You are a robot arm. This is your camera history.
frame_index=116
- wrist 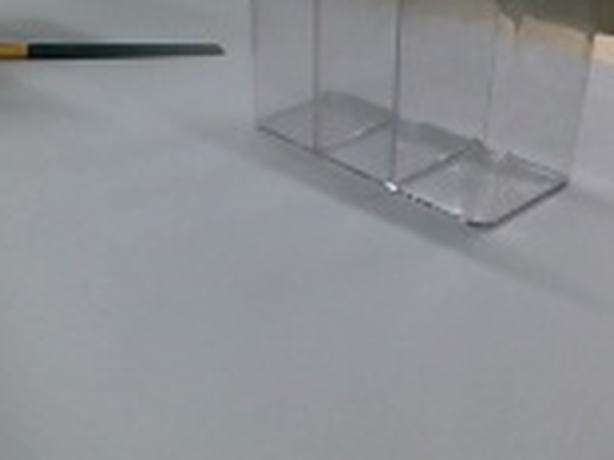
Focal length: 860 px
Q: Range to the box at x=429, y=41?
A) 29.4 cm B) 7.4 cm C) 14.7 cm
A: A) 29.4 cm
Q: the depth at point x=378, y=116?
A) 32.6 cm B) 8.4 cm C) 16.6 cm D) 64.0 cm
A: A) 32.6 cm
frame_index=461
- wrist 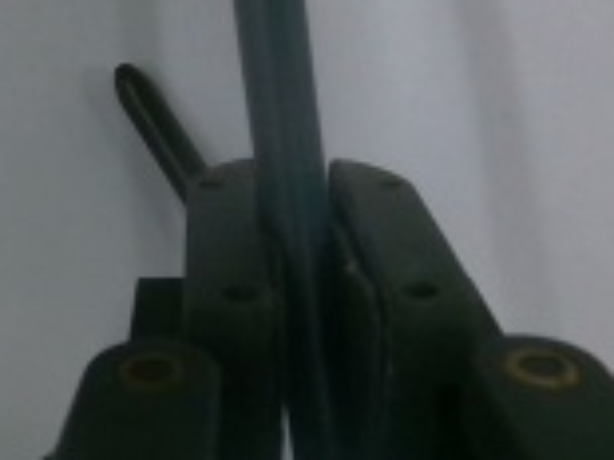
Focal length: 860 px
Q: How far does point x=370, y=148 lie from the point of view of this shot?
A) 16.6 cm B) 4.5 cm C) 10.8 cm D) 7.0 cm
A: A) 16.6 cm
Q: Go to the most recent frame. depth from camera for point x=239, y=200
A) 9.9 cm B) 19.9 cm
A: A) 9.9 cm
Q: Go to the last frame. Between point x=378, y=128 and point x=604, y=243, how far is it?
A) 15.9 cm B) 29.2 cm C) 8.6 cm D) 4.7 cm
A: D) 4.7 cm
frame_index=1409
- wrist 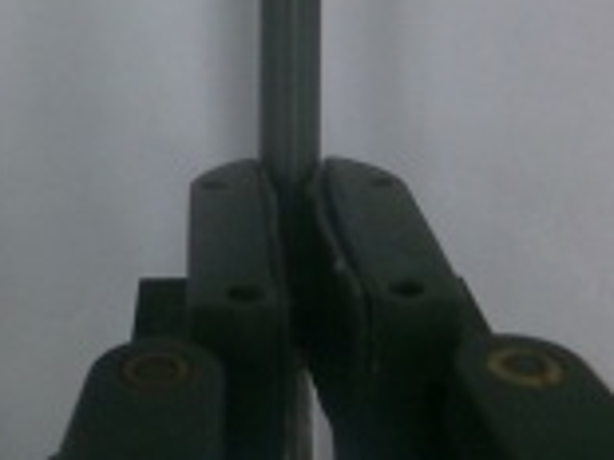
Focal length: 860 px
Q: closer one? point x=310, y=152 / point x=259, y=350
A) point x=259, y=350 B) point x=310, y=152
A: A) point x=259, y=350
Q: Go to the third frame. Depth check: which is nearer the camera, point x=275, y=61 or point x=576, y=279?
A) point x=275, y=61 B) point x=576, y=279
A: A) point x=275, y=61
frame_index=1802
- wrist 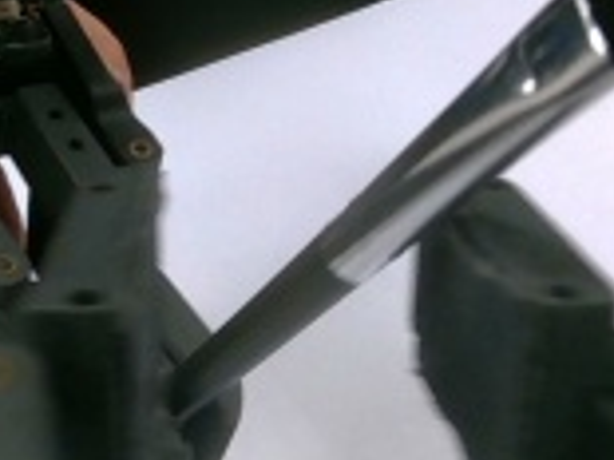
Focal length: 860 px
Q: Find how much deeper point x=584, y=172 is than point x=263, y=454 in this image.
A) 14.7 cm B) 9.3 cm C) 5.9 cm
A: B) 9.3 cm
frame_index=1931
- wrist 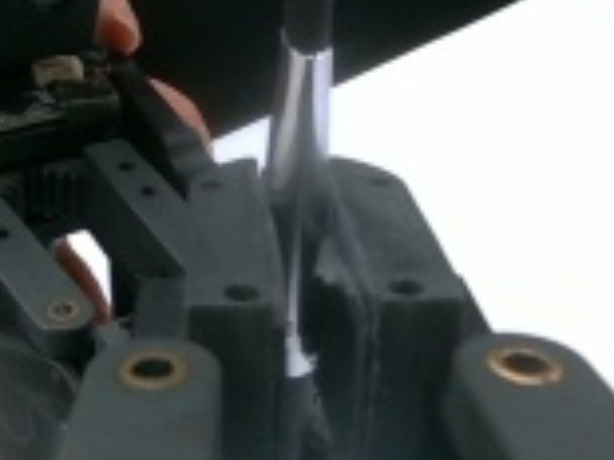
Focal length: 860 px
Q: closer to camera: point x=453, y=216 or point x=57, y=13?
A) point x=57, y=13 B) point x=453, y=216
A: A) point x=57, y=13
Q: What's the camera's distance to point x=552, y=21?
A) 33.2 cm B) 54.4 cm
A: B) 54.4 cm
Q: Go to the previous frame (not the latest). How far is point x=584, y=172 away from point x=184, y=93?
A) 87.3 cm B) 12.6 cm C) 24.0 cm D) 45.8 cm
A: C) 24.0 cm
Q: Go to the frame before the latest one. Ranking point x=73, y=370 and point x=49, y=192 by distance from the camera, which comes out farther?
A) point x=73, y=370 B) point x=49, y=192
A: B) point x=49, y=192
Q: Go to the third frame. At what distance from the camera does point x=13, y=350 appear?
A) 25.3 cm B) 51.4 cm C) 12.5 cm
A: C) 12.5 cm
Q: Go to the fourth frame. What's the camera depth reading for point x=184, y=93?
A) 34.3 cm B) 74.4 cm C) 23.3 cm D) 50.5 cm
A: D) 50.5 cm
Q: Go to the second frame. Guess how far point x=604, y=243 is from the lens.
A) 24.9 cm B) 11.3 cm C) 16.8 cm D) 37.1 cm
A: C) 16.8 cm
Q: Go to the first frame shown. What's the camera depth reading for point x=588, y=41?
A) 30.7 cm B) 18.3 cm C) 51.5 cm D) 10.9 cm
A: A) 30.7 cm
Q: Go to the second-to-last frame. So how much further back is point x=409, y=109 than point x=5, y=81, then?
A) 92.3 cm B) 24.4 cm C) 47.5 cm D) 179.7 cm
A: B) 24.4 cm
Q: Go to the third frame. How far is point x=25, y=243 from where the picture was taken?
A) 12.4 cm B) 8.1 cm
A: A) 12.4 cm
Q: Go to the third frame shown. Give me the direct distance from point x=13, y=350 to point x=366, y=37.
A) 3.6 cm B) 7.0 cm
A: B) 7.0 cm
